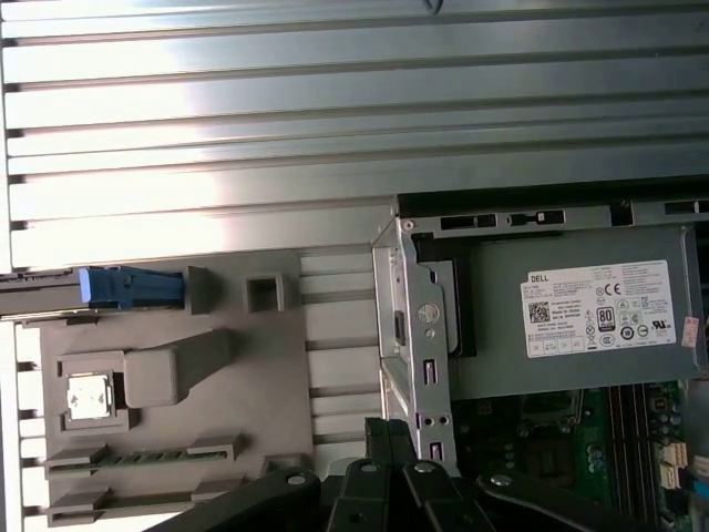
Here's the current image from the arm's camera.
viewer distance to the point at (268, 61) (mm) ... 381
dist the point at (536, 32) to the point at (268, 61) (mm) ... 241
larger camera distance the point at (677, 185) or the point at (536, 32) ... point at (536, 32)
farther from lens, the point at (448, 349) or the point at (124, 226) ... point at (124, 226)
